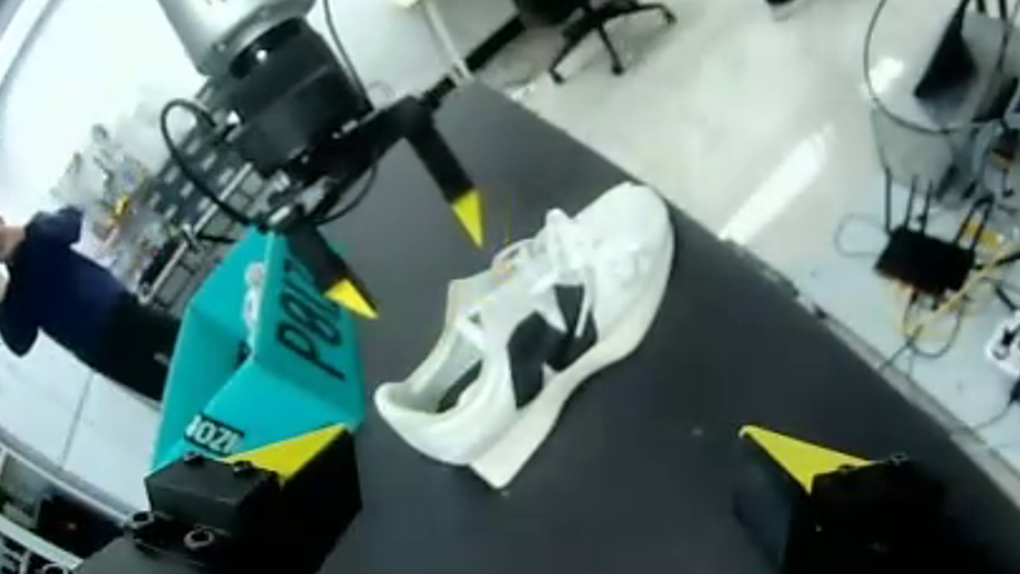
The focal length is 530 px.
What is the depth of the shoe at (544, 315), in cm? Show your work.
Actual size ≈ 27.6 cm
Edges: (418, 449), (657, 197)
Size in the image = sqrt((657 - 418)^2 + (449 - 197)^2) = 347 px
Distance from the camera = focal length * actual size / size in the image = 530 * 27.6 / 347 = 42.2 cm
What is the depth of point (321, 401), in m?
0.522
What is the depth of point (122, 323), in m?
1.696
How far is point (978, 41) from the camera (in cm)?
82.5
